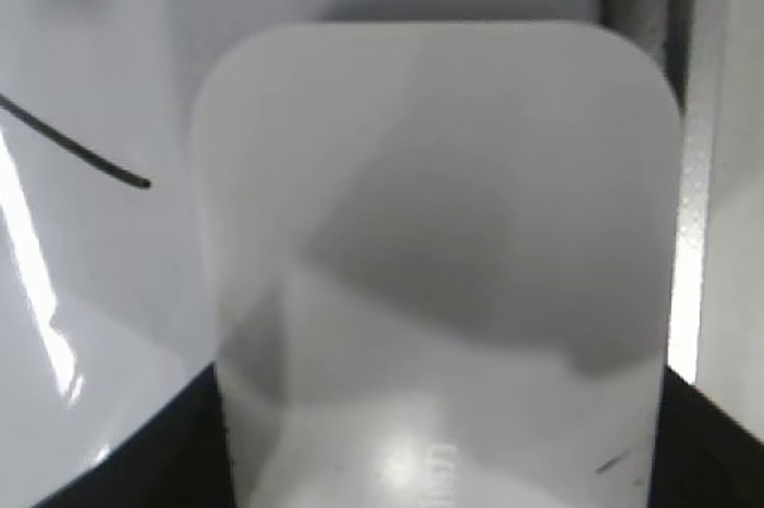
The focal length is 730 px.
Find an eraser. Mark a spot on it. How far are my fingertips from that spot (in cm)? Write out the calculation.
Where the fingertips would meet: pixel (437, 404), depth: about 12.1 cm
Eraser: pixel (441, 324), depth: about 9.5 cm
Ahead = object depth - fingertip depth = 9.5 - 12.1 = -2.6 cm
Right of the fingertips: about 0.1 cm
Down from the fingertips: about -1.6 cm
Distance = sqrt(ahead^2 + right^2 + down^2) = sqrt((-2.6)^2 + 0.1^2 + (-1.6)^2) = 3.1 cm
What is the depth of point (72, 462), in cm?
15.1
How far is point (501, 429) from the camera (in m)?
0.099
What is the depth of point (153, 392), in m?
0.143
